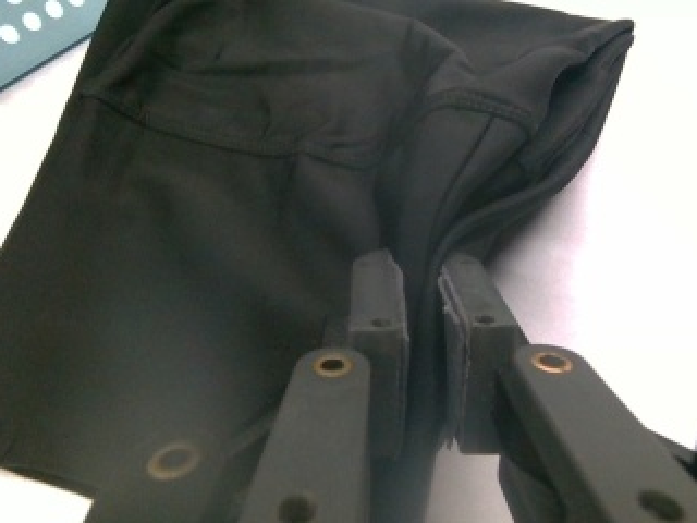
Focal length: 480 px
[request] Between point <155, 70> and point <288, 258>, which is further from where the shot was taken?
[reply] point <155, 70>
[request] Between point <199, 86> and point <83, 327>, which is further from where the shot was taken?
[reply] point <199, 86>
[request] Between point <639, 493> and point <223, 118>, which is further from where the shot was taken?
[reply] point <223, 118>
[request] distance from camera to point <423, 417>? Round it. Don't use digits.
[reply] four inches
[request] How far apart are point <423, 417> and point <199, 86> in real space, point to point? Round it. Don't use digits.
[reply] seven inches
[request] Find the distance between point <83, 327> and point <155, 70>. Round it. Don't use digits.
[reply] five inches
[request] If you measured straight from point <639, 493> to point <223, 118> with a ruler, what would you get? Round it. Don't use digits.
[reply] seven inches
